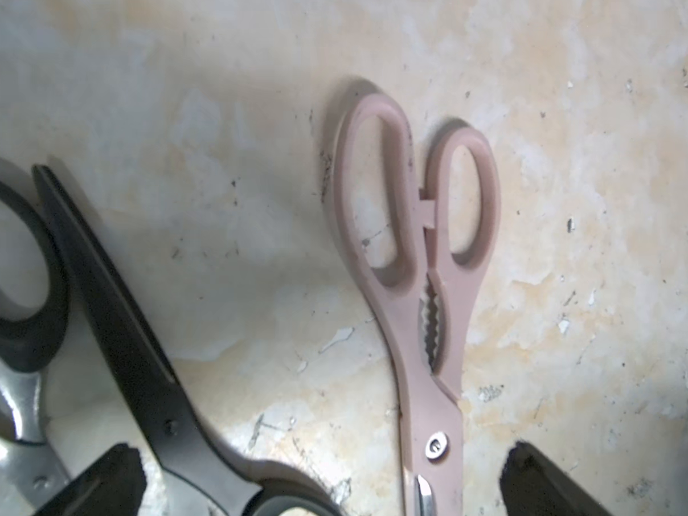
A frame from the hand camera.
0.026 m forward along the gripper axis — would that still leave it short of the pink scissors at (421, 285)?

Yes

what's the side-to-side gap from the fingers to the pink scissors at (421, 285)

Just about 33 mm right.

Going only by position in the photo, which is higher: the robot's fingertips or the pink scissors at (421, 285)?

The pink scissors at (421, 285) is higher in the photo.

